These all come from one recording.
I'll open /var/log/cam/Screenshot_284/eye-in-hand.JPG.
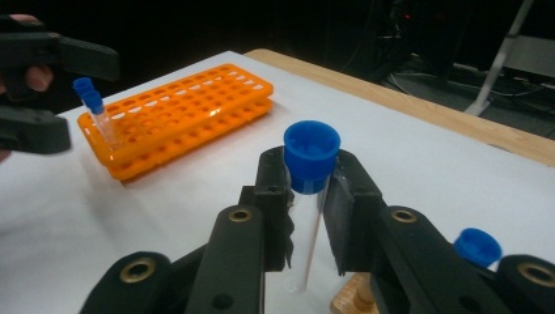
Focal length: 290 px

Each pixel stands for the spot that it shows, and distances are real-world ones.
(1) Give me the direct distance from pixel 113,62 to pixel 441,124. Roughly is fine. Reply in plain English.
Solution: They're about 439 mm apart.
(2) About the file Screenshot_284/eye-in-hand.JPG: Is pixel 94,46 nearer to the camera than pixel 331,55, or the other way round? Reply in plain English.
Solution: Pixel 94,46 is nearer.
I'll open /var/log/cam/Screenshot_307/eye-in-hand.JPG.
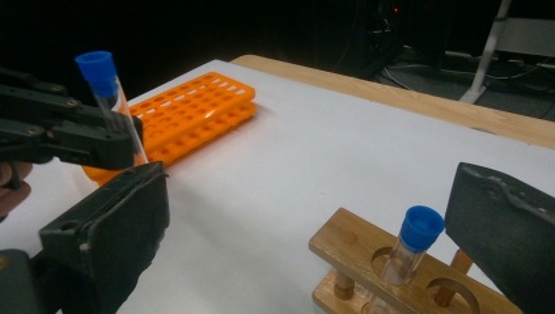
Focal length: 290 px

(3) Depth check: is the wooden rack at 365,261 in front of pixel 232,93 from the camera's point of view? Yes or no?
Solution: Yes.
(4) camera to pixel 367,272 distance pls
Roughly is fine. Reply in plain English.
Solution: It's 152 mm away.
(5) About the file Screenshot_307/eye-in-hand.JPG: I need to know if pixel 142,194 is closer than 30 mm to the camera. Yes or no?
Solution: No.
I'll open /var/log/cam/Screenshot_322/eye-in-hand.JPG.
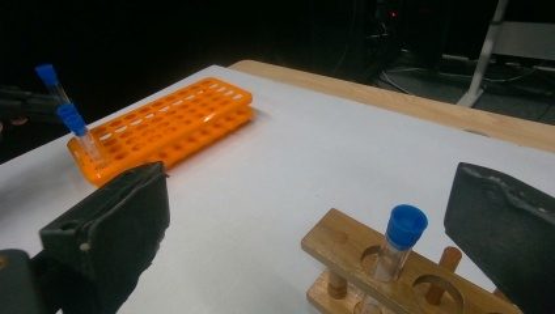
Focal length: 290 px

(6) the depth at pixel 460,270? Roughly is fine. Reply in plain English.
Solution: That's 234 mm.
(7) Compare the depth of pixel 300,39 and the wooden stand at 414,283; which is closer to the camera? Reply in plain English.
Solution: The wooden stand at 414,283 sits closer.
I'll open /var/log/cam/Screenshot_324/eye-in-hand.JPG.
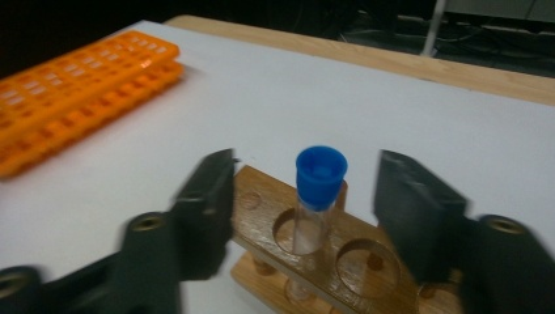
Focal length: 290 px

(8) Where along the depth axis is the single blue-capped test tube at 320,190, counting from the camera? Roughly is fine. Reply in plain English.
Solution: It's roughly 75 mm from the lens.
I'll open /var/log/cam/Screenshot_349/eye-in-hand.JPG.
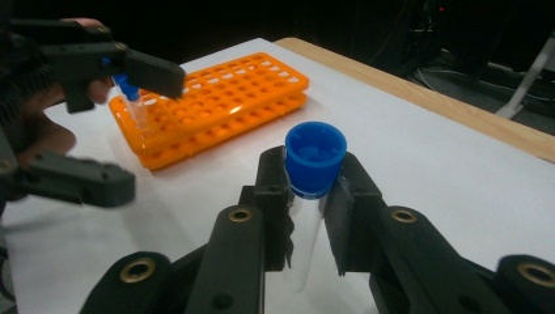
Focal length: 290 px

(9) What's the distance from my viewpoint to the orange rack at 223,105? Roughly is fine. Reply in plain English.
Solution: The orange rack at 223,105 sits about 353 mm away.
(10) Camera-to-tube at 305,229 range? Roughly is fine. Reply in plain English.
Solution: That's 95 mm.
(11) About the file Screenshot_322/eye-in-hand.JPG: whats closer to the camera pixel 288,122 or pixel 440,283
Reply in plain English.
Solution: Pixel 440,283, I think.
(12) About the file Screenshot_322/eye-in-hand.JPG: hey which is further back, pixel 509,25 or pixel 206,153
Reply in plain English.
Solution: I think pixel 509,25.
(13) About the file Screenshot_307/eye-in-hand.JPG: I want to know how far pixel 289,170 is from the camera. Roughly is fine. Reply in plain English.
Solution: Roughly 348 mm from the viewpoint.
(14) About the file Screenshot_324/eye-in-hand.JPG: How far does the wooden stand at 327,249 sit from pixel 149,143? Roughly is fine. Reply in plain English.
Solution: approx 255 mm
